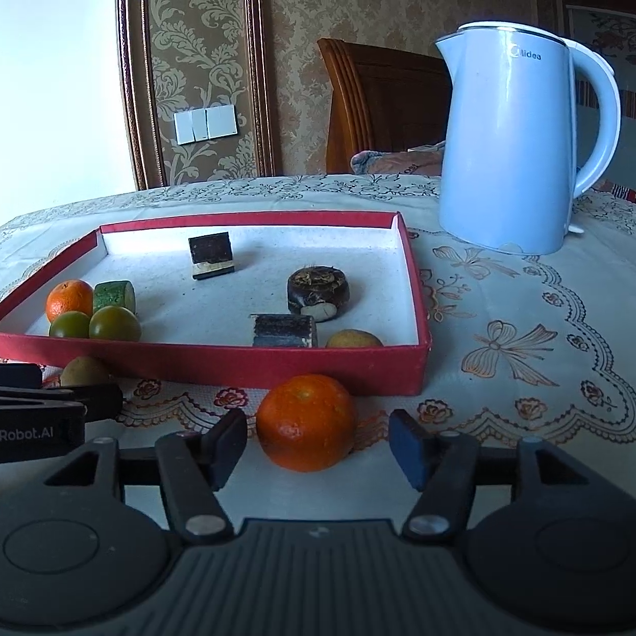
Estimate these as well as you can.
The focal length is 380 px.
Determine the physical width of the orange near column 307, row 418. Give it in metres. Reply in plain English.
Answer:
The width across the orange near column 307, row 418 works out to 0.037 m.
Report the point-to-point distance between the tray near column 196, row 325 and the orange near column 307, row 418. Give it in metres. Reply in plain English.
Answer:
Going straight from the tray near column 196, row 325 to the orange near column 307, row 418 covers 0.150 m.
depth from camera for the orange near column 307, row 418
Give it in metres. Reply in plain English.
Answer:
The orange near column 307, row 418 lies at roughly 0.130 m from the camera.
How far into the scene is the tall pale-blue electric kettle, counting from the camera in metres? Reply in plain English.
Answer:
Looking through the camera, the tall pale-blue electric kettle is about 0.313 m away.
